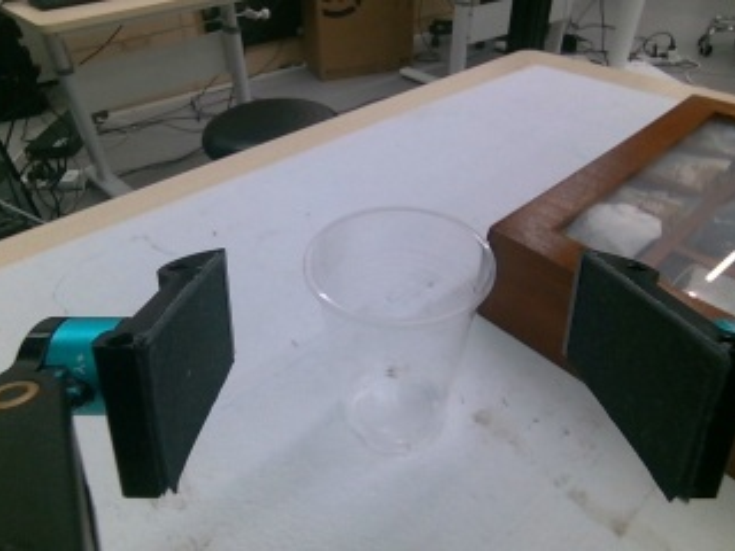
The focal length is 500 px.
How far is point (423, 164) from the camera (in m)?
0.440
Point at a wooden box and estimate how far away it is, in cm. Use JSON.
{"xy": [713, 191], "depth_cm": 29.4}
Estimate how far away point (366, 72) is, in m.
2.643
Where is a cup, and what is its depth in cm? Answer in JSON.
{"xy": [398, 260], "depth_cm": 21.6}
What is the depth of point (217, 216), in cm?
38.5
